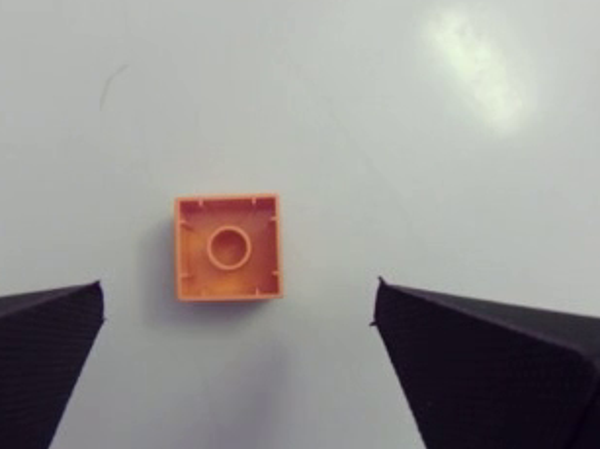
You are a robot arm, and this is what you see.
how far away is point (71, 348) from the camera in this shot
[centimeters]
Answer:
Seen from the camera, point (71, 348) lies at a depth of 8.5 cm.
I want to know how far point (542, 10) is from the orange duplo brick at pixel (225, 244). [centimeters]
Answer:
The distance separating point (542, 10) and the orange duplo brick at pixel (225, 244) is roughly 18.0 cm.
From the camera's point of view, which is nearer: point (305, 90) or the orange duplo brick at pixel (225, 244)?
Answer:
Of the orange duplo brick at pixel (225, 244) and point (305, 90), the one nearer the lens is the orange duplo brick at pixel (225, 244).
